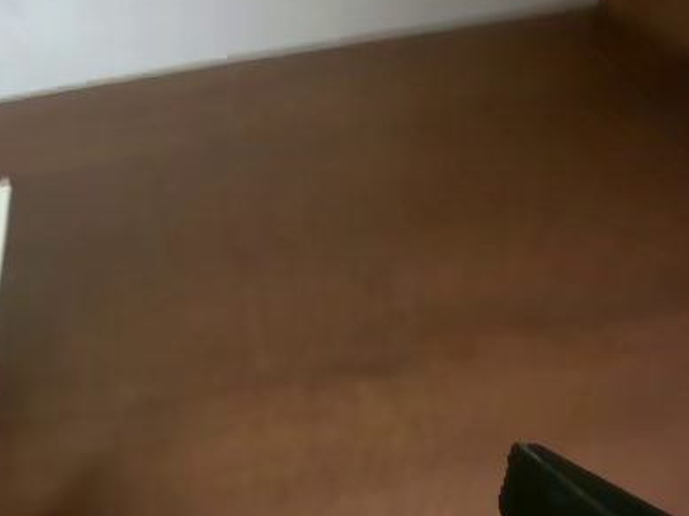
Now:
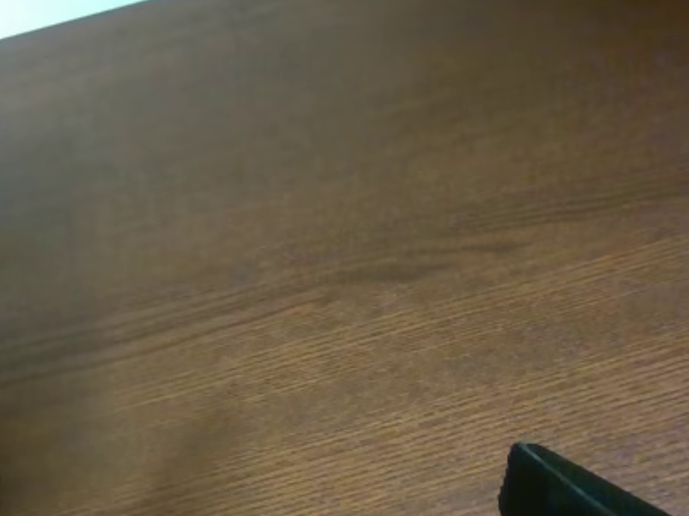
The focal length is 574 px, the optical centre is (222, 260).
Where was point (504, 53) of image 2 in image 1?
[485, 164]
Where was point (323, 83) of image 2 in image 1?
[323, 177]
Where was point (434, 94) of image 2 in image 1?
[420, 198]
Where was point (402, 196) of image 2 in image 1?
[385, 295]
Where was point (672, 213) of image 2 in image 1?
[613, 334]
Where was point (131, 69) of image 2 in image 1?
[150, 143]
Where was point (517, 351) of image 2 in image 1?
[471, 450]
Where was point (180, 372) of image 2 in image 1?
[183, 445]
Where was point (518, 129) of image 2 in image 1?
[491, 240]
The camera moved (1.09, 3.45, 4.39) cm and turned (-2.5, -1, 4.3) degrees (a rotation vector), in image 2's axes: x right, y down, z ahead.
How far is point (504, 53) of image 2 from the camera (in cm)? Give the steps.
Same point in image 1: (485, 164)
Lens distortion: small
With the camera's turn undone = (485, 164) rotated by (2.5, 1, -4.3) degrees = (491, 117)
Shift in y = 117 − 53 = 64 px
Pixels from centre = 117 − 260 = -143 px
Depth = (focal length × move down − pixels from centre × move ahead) ÷ shift = (574 × 3.45 − (-143) × 4.39) ÷ 64 = (1980.3 − (-627.77)) ÷ 64 = 2608.07 ÷ 64 = 40.8 cm
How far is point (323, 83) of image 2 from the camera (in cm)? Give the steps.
Same point in image 1: (323, 177)
Lens distortion: small
With the camera's turn undone = (323, 177) rotated by (2.5, 1, -4.3) degrees = (327, 143)
Shift in y = 143 − 83 = 60 px
Pixels from centre = 143 − 260 = -117 px
Depth = (focal length × move down − pixels from centre × move ahead) ÷ shift = (574 × 3.45 − (-117) × 4.39) ÷ 60 = (1980.3 − (-513.63)) ÷ 60 = 2493.93 ÷ 60 = 41.6 cm
